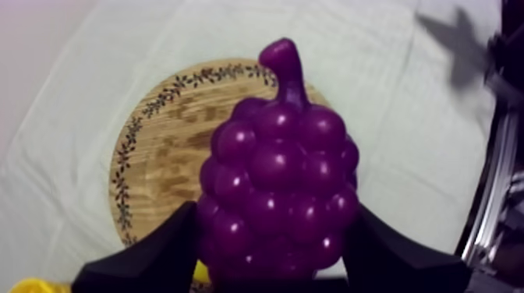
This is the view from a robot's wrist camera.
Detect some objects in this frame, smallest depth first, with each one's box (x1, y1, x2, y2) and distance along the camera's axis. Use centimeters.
- white tablecloth: [0, 0, 499, 291]; 37.0 cm
- round wooden board: [109, 59, 278, 245]; 39.9 cm

